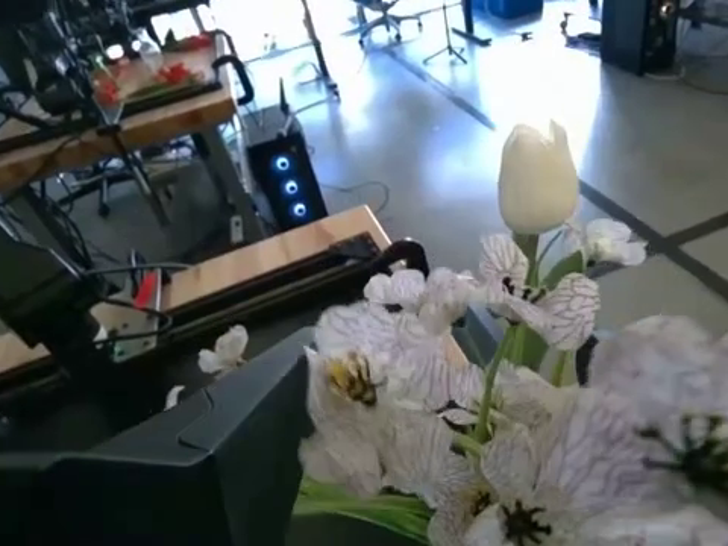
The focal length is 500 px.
**Question:** Say the move that gets the fingers lined up with the white blossoms at pixel (x=434, y=378).
**Answer:** left by 0.6 centimeters and down by 0.6 centimeters

**Question:** From this vantage point, how far off is the white blossoms at pixel (x=434, y=378)?
**Answer:** 11.0 centimeters

